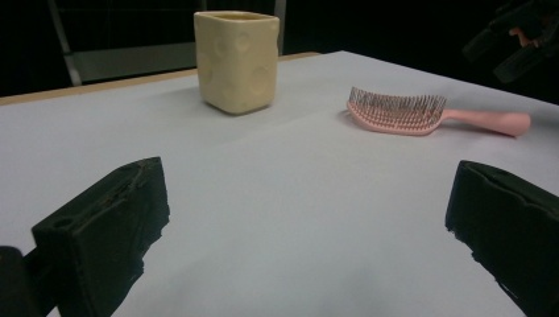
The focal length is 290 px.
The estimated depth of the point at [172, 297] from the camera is 15.6 cm.
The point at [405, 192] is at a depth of 25.2 cm.
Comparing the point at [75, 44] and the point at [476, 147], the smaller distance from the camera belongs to the point at [476, 147].
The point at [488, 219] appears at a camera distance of 7.4 cm.
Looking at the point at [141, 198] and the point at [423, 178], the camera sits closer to the point at [141, 198].
